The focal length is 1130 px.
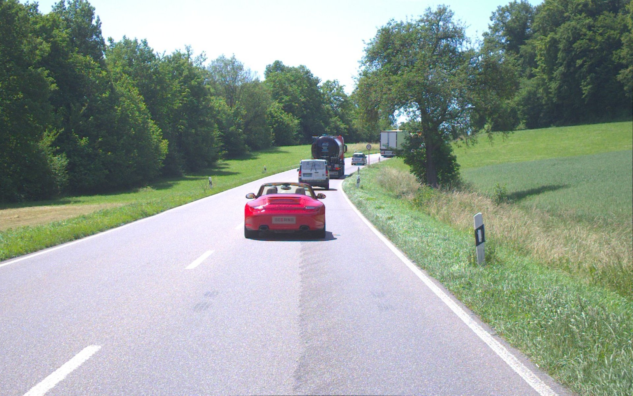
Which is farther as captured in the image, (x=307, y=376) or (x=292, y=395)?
(x=307, y=376)

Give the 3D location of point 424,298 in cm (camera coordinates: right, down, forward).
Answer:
(136, 129, 1407)

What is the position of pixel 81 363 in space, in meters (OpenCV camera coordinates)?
(-1.87, 1.35, 9.09)

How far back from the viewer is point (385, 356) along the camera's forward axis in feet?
31.5

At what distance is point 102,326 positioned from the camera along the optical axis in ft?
37.2

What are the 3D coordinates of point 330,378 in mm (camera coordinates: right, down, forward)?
(123, 1404, 8659)

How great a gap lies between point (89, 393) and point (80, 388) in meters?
0.08

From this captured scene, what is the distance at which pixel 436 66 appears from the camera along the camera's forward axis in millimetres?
61451

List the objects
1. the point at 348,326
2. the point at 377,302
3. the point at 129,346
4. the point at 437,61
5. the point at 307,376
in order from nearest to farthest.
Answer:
1. the point at 307,376
2. the point at 129,346
3. the point at 348,326
4. the point at 377,302
5. the point at 437,61

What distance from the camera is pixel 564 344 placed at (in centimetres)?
921

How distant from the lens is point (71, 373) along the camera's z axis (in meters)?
8.65

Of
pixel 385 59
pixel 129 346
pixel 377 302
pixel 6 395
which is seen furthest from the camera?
pixel 385 59

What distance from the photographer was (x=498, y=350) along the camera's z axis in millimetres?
9968

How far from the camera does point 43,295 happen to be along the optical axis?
14575mm

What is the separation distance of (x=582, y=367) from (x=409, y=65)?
57.3 meters

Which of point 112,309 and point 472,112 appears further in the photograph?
point 472,112

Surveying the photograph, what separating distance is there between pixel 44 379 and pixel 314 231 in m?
16.2

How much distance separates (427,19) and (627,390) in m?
60.8

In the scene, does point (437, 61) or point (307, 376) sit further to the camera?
point (437, 61)

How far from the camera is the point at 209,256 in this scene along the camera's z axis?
800 inches

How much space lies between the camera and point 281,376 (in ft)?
28.2

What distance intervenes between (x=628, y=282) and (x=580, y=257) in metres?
5.96

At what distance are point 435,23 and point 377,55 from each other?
3.86 metres
